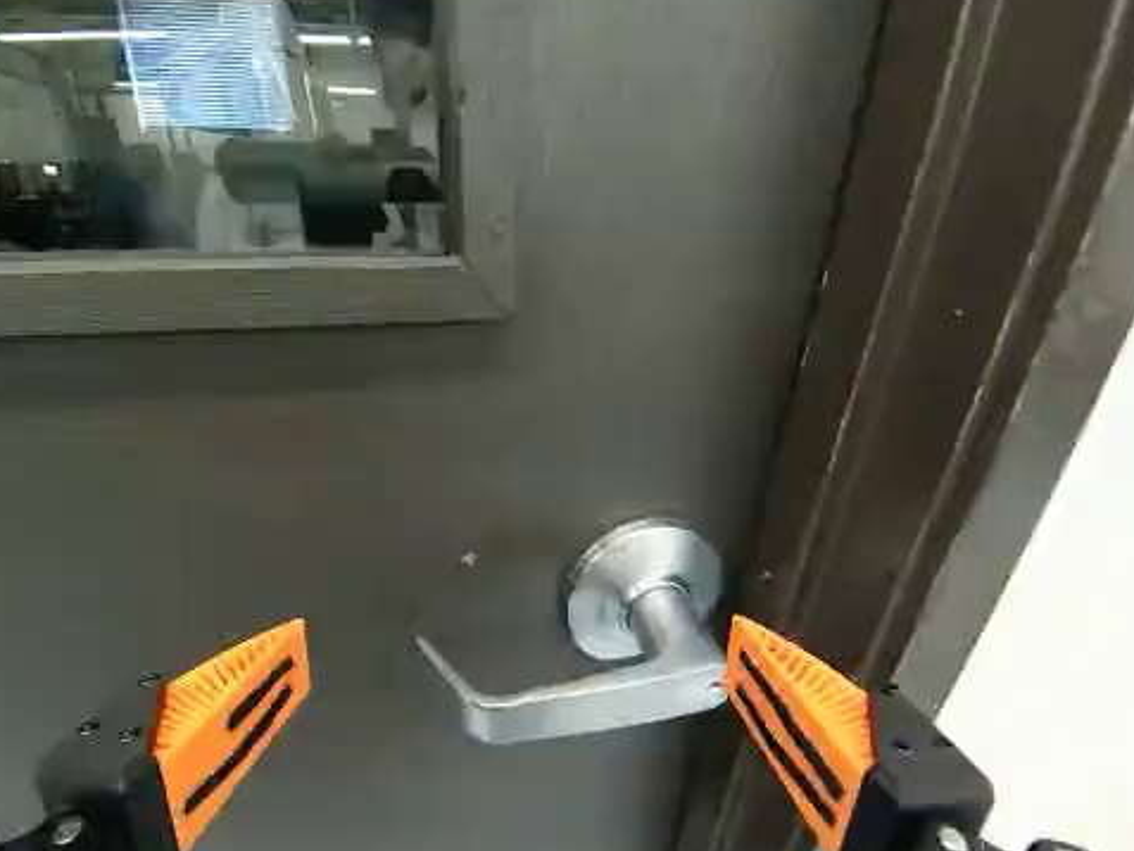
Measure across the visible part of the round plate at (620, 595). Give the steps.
Physical span ≈ 8.0 cm
Edges: (570, 624), (709, 546)
Span in the image = sqrt((709 - 570)^2 + (624 - 546)^2) = 159 px
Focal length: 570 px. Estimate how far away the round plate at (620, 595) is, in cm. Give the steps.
Distance = focal length * physical span / span in the image = 570 * 8.0 / 159 = 28.7 cm
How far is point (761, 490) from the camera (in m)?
0.284
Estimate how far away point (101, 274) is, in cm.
17.9
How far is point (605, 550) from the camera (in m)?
0.276
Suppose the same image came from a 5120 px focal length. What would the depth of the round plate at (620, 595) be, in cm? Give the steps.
Distance = focal length * physical span / span in the image = 5120 * 8.0 / 159 = 257.6 cm
